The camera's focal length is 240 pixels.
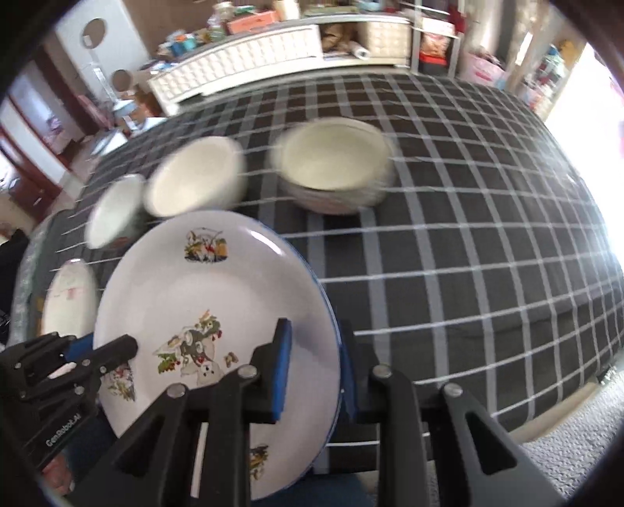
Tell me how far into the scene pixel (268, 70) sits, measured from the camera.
~107.0 cm.
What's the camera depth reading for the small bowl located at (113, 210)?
~22.8 cm.
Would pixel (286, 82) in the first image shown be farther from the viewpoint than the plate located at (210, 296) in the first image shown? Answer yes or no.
Yes.
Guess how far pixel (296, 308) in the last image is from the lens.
~11.3 cm.
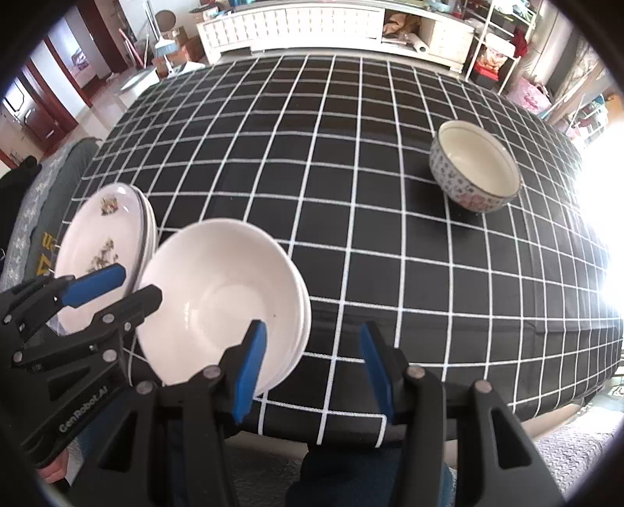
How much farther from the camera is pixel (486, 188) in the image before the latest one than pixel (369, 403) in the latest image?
3.5 cm.
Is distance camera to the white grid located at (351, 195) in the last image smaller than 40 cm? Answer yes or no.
Yes.
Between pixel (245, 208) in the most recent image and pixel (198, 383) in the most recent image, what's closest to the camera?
Pixel (198, 383) in the most recent image.
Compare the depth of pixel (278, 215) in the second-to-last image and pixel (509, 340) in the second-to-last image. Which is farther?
Pixel (278, 215) in the second-to-last image.
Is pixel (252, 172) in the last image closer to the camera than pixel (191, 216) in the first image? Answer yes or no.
No.
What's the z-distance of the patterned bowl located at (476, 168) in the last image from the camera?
~19.8 cm.
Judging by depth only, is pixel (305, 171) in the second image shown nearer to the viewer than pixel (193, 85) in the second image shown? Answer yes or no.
Yes.
